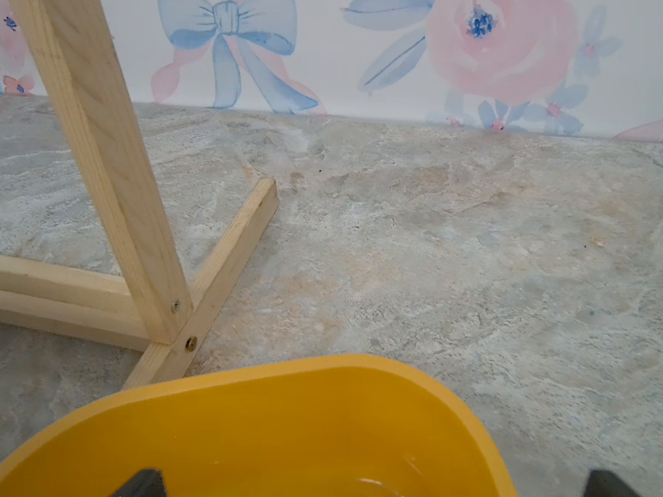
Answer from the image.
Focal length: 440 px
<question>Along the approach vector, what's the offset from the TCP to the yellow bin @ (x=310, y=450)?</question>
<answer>6.6 cm</answer>
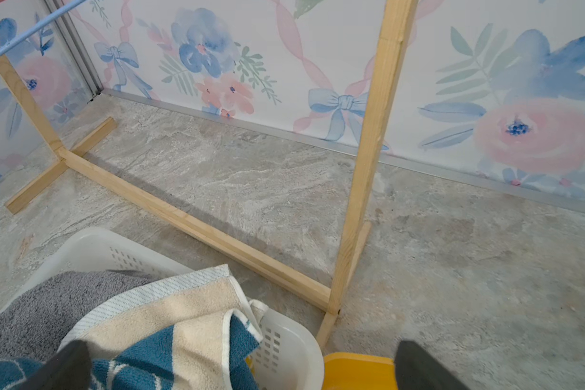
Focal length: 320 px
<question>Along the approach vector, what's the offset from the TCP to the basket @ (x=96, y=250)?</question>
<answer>28.0 cm</answer>
